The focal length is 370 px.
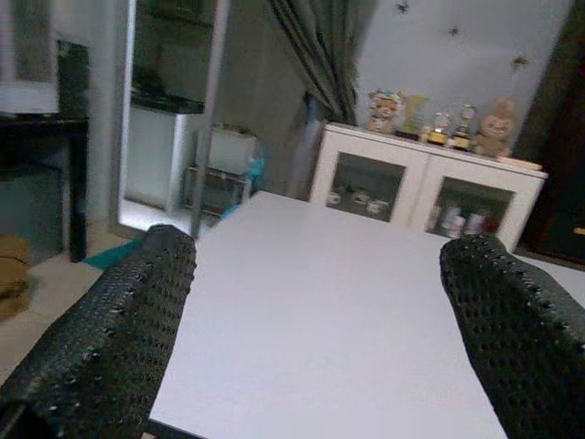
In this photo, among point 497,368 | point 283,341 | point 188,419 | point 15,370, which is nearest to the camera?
point 15,370

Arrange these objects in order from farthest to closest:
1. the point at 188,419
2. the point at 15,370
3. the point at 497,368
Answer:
1. the point at 188,419
2. the point at 497,368
3. the point at 15,370

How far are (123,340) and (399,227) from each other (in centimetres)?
93.3

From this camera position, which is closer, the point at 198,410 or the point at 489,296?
the point at 489,296

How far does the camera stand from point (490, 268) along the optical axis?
8.1 centimetres

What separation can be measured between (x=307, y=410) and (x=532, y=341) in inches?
12.37

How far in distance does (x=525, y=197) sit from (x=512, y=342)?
4.726 ft

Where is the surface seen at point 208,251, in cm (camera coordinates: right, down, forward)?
(-13.7, 5.9, 60.4)

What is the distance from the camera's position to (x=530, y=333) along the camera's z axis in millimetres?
67

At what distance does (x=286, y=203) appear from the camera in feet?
3.017

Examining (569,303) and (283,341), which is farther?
(283,341)

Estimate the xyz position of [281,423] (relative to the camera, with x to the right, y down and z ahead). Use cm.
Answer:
(-0.9, 18.2, 32.0)

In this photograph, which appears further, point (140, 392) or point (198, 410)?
point (198, 410)

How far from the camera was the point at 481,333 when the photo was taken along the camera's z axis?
8.2 cm

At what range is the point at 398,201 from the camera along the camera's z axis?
4.467 ft

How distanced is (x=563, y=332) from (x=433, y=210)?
1398mm

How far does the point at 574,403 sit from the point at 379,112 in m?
1.572

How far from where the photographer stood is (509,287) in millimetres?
74

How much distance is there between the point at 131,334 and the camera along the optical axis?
0.066 meters

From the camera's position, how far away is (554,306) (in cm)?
6.6

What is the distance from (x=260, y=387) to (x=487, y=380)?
1.025ft

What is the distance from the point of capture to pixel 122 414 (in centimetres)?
6.4

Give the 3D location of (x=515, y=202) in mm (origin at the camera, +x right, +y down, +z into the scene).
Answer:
(791, -43, 1297)
